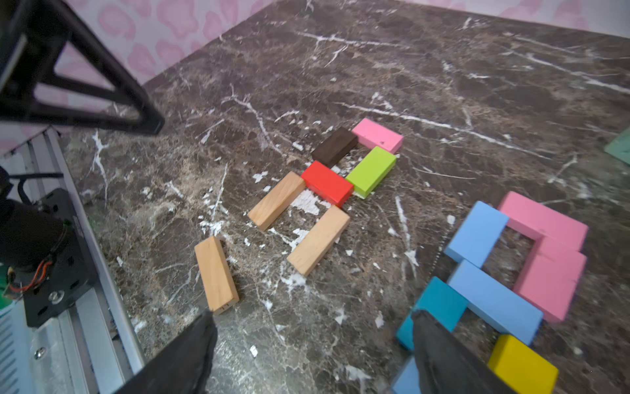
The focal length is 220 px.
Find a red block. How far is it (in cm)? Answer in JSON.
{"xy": [325, 182], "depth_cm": 26.3}
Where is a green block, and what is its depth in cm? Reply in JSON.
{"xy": [372, 168], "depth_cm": 26.3}
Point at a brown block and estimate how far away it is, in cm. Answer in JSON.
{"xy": [274, 203], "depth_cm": 26.1}
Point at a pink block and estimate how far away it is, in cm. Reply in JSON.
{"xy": [375, 136], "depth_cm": 28.8}
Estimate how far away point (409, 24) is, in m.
0.439
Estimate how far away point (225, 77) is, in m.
0.449
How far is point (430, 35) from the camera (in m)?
0.408
